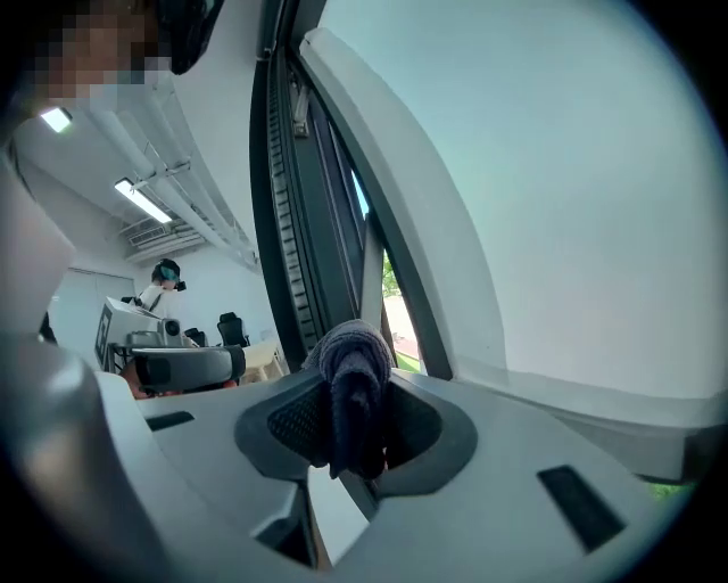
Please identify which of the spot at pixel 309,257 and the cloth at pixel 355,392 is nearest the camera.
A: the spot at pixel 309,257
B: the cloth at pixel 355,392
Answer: B
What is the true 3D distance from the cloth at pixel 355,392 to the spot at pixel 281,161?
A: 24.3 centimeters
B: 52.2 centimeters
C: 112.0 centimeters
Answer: A
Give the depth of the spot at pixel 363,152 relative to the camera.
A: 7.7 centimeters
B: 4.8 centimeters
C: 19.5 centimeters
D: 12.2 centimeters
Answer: C
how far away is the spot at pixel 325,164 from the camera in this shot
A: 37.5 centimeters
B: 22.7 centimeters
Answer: B
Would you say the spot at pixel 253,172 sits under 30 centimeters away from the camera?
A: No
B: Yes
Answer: B
